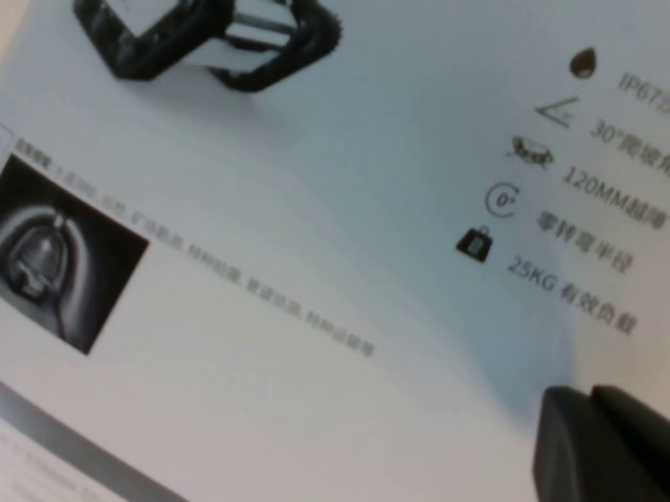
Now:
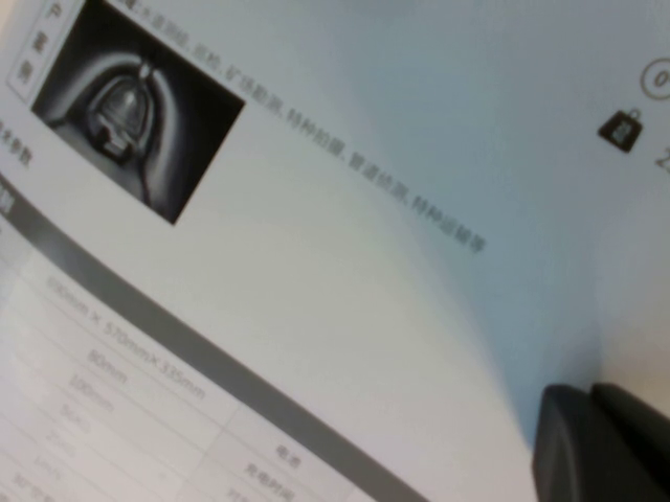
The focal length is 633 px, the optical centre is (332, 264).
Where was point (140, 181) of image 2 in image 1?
[56, 317]
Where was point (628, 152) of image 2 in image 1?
[483, 261]
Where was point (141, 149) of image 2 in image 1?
[57, 288]
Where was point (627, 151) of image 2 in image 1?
[483, 260]
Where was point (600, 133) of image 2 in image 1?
[458, 248]
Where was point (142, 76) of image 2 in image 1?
[57, 225]
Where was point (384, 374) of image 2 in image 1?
[296, 480]
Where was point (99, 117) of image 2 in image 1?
[19, 263]
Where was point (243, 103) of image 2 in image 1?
[147, 242]
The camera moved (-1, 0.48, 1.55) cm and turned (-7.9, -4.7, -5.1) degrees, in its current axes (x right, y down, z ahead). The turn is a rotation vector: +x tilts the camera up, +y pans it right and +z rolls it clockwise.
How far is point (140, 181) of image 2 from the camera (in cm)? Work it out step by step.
Same point in image 1: (56, 317)
Lens distortion: small
Corrected for the turn = (56, 317) rotated by (7.9, 4.7, 5.1) degrees = (116, 208)
Parallax in y = 208 - 181 = 27 px
Pixels from centre = 208 - 264 = -56 px
Depth = (focal length · move down - pixels from centre · move ahead) / parallax = (633 · 0.48 - (-56) · 1.55) / 27 = (303.84 - (-86.8)) / 27 = 390.64 / 27 = 14.5 cm
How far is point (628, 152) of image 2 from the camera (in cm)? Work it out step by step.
Same point in image 1: (483, 261)
Lens distortion: small
Corrected for the turn = (483, 261) rotated by (7.9, 4.7, 5.1) degrees = (544, 188)
Parallax in x = 544 - 628 = -84 px
Pixels from centre = 544 - 332 = 212 px
Depth = (focal length · move right - pixels from centre · move ahead) / parallax = (633 · (-1) - 212 · 1.55) / (-84) = (-633 - 328.6) / (-84) = -961.6 / (-84) = 11.4 cm
